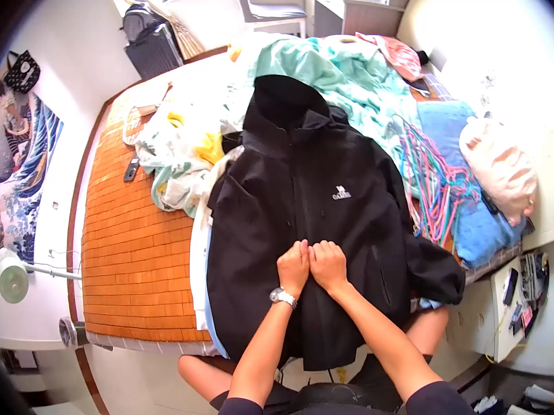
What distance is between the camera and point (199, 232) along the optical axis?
0.606 meters

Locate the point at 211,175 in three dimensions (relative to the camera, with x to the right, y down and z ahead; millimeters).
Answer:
(-207, -100, 645)

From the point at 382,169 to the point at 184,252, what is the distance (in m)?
0.645

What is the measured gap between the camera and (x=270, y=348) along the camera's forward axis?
1.147 ft

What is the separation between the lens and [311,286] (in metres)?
0.504

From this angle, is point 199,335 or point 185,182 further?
point 185,182

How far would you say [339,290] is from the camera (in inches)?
18.09

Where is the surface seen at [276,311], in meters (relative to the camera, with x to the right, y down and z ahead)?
(-0.003, 0.224, 0.423)

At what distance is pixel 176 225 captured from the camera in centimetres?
66.7

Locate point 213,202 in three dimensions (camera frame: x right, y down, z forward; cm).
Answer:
(-18.7, -1.6, 61.1)

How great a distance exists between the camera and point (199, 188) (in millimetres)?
627

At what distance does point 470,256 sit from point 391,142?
491 mm

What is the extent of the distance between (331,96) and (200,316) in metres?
0.888

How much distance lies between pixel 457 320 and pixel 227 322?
3.512 ft

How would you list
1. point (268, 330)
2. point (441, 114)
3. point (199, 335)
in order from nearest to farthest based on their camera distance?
1. point (268, 330)
2. point (199, 335)
3. point (441, 114)

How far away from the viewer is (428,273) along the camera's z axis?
0.442m

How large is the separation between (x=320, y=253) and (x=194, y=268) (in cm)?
36.4

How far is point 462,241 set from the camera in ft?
1.638

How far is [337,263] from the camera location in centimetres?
49.7

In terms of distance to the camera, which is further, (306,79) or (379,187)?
(306,79)

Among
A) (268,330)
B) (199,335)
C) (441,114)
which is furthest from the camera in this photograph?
(441,114)

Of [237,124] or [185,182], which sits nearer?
[185,182]

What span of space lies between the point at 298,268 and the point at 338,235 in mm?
151
